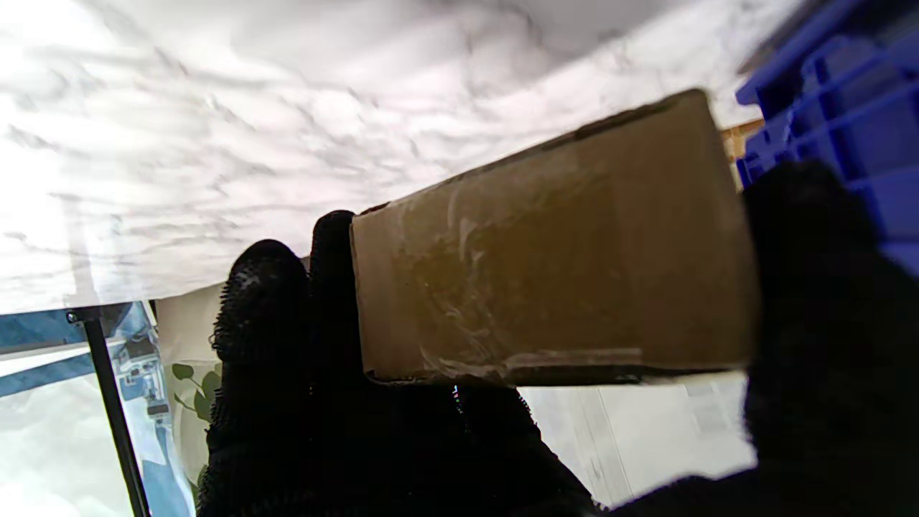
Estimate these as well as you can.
breadth of the box at (553, 250) = 4 cm
the box at (553, 250) span = 8 cm
